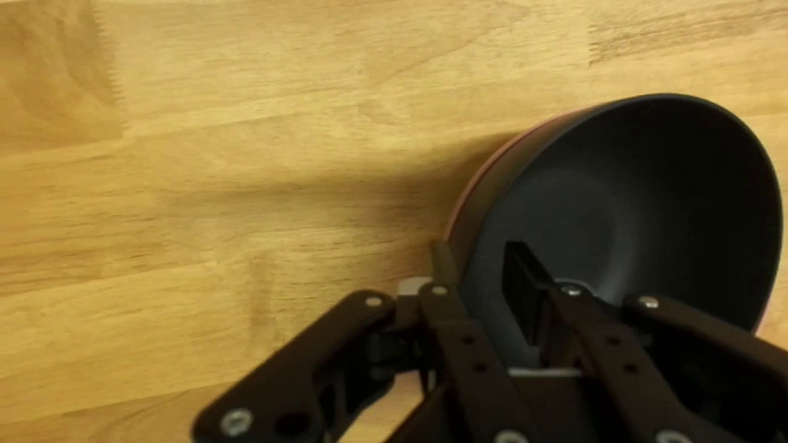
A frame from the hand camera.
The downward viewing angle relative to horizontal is 79°.
